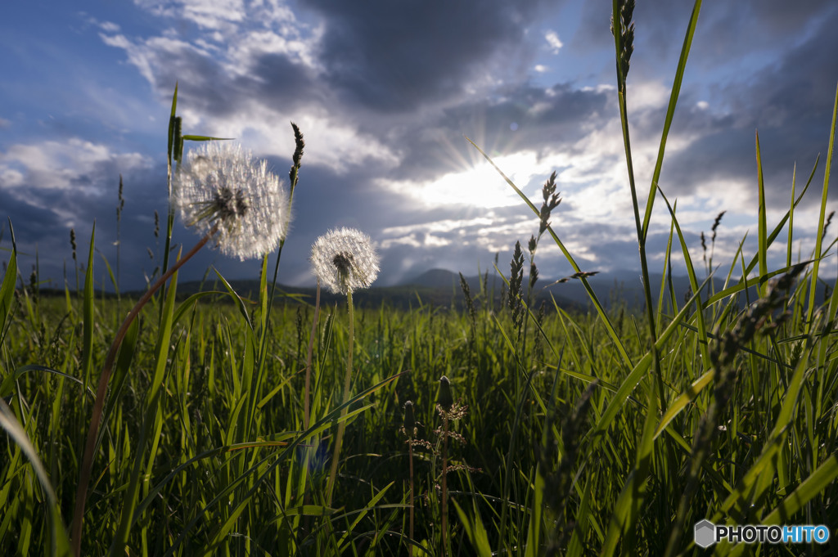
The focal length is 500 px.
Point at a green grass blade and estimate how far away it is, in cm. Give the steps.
Pixel: (569, 259)
Edges: (467, 137), (632, 367)
Size in the image = √((632 − 467)² + (367 − 137)²) = 283 px
Real size ≈ 17.9 cm
Distance from the camera = focal length × real size ÷ size in the image = 500 × 17.9 ÷ 283 = 31.6 cm
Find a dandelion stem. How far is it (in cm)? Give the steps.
Pixel: (344, 401)
Edges: (327, 506), (351, 291)
Size in the image = √((351 − 327)² + (506 − 291)²) = 216 px
Real size ≈ 14.2 cm
Distance from the camera = focal length × real size ÷ size in the image = 500 × 14.2 ÷ 216 = 32.9 cm
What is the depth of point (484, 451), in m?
0.498
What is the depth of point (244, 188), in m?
0.320
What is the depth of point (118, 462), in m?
0.402
